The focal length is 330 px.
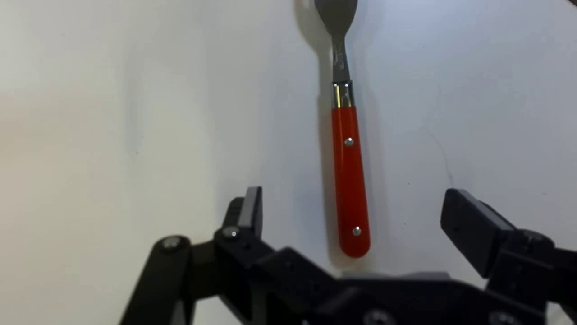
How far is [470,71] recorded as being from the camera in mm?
202

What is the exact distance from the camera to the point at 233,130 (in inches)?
7.69

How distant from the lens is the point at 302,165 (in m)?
0.199

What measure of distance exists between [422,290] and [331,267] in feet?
0.372

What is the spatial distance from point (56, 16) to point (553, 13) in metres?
0.294

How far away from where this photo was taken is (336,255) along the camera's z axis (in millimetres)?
202

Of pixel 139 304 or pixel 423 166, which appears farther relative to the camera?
pixel 423 166

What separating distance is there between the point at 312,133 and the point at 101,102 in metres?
0.123

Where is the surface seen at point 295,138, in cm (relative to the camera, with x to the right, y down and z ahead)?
(0.4, -1.5, 19.8)

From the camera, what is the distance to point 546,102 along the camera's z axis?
8.00 inches

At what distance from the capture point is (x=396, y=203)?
0.202 metres

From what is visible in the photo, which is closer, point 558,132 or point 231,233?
point 231,233

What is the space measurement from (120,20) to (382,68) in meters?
0.155

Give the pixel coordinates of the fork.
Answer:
[350,180]

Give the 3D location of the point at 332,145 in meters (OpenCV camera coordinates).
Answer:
(0.026, -0.011, 0.200)

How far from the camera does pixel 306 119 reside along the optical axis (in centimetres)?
19.8

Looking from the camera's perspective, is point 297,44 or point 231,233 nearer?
point 231,233

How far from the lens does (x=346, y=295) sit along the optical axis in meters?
0.079
